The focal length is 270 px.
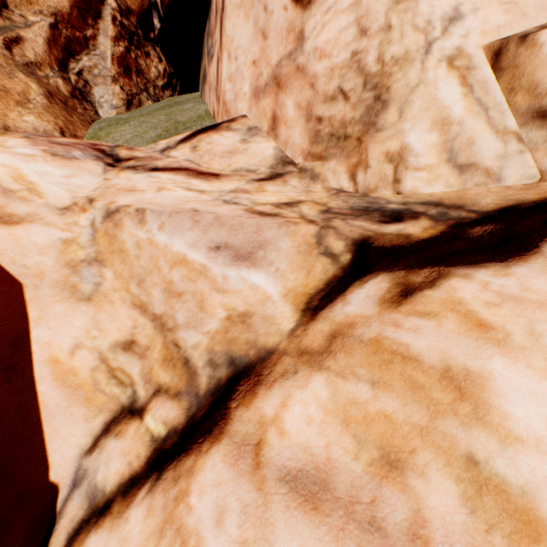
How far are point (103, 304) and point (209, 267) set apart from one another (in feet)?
5.38

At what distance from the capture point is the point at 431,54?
11.8 ft

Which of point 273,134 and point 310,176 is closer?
point 310,176

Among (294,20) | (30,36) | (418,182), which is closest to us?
(418,182)

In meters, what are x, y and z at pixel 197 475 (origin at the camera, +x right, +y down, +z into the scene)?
(-0.60, 1.60, 2.16)

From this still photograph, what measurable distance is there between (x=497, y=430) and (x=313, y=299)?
1.76 meters

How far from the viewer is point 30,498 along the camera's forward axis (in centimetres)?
267

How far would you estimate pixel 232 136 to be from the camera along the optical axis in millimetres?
6559

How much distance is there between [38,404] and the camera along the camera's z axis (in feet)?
10.2

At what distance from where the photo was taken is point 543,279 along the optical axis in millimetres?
2182

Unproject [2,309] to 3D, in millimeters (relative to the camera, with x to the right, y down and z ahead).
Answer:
(-3556, 478, 3596)

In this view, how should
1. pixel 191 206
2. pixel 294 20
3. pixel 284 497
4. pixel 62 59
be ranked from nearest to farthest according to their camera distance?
pixel 284 497 → pixel 191 206 → pixel 294 20 → pixel 62 59

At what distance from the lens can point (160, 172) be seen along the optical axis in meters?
5.80

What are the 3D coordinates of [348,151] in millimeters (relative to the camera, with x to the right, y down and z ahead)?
(1198, -1952, 4383)

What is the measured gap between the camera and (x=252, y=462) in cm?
203

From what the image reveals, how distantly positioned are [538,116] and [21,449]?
688 cm

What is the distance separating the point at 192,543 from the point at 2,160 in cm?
659

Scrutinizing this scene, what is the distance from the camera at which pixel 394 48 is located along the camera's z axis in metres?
3.77

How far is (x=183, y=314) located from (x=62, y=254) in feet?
7.56

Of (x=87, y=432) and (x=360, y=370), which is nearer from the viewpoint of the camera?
(x=360, y=370)

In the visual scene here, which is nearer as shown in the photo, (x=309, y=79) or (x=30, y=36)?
(x=309, y=79)

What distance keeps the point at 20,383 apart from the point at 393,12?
22.4 ft

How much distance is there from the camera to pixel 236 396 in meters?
2.49
